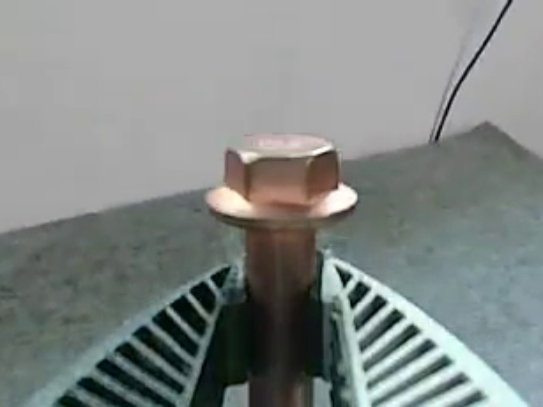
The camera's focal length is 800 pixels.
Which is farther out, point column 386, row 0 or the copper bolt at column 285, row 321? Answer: Point column 386, row 0.
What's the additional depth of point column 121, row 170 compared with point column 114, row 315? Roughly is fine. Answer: ~0.08 m.
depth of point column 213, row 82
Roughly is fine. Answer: ~0.50 m.
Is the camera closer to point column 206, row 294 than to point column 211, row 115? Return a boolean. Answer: True
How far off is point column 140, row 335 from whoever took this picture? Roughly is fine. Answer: ~0.11 m.
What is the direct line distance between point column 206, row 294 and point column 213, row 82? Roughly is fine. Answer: ~0.39 m.
